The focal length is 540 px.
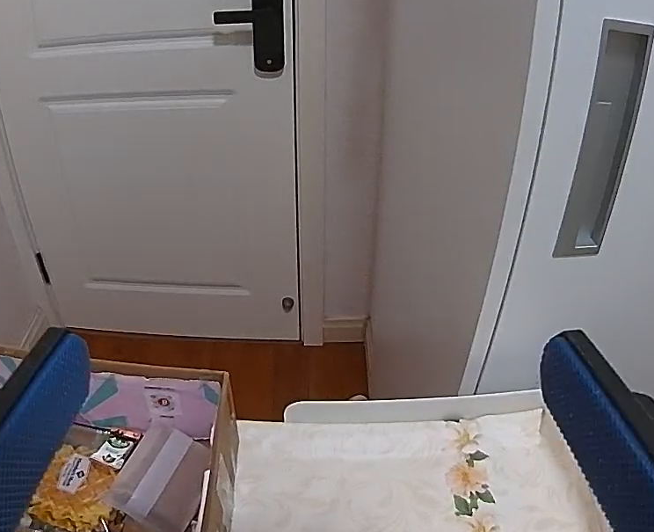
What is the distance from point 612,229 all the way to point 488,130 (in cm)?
13.6

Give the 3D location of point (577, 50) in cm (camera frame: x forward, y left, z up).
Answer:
(31.6, -17.2, 13.9)

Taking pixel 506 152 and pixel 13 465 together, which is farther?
pixel 506 152

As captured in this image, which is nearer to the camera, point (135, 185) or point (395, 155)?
point (395, 155)

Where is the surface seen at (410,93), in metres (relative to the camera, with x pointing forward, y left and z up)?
(0.787, -0.128, 0.260)

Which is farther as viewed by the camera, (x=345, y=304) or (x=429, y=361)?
(x=345, y=304)

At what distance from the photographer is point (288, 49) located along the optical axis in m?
1.067

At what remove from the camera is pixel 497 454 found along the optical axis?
1.527ft

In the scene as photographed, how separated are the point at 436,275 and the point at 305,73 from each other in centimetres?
64.8

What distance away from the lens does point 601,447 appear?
8.3cm

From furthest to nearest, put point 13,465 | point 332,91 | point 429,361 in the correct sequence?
point 332,91 → point 429,361 → point 13,465

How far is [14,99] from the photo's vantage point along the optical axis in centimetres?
111.2

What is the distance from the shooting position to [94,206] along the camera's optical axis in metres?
1.305

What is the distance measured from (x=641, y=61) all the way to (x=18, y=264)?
1.553m

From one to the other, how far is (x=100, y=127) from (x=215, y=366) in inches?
28.92

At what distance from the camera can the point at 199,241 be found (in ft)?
4.502

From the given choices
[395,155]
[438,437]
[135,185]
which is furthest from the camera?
[135,185]

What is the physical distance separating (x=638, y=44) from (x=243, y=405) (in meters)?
1.295

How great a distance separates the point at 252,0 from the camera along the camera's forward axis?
0.988 metres

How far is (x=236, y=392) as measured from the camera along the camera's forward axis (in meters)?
1.445

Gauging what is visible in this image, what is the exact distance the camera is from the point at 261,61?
1068mm

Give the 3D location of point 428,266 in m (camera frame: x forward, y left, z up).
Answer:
(0.689, -0.130, -0.003)

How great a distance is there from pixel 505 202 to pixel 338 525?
0.960ft
